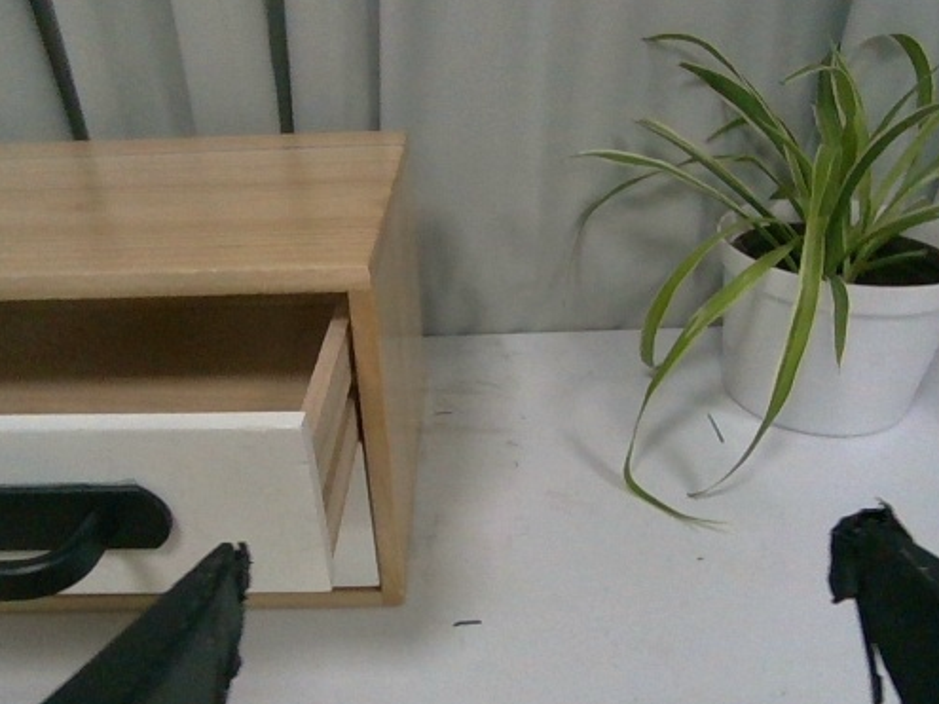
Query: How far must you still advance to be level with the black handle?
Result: About 4.8 inches.
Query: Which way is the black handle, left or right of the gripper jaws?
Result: Should be left.
